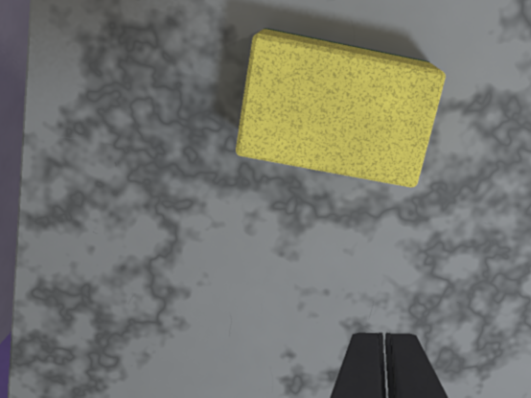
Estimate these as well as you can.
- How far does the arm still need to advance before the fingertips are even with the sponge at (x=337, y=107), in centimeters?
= 15
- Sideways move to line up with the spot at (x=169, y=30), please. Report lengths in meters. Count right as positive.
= -0.11
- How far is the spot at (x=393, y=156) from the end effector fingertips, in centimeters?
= 15
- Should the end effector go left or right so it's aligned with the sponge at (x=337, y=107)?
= left
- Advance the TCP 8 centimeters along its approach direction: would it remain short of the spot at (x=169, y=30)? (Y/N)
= Y.
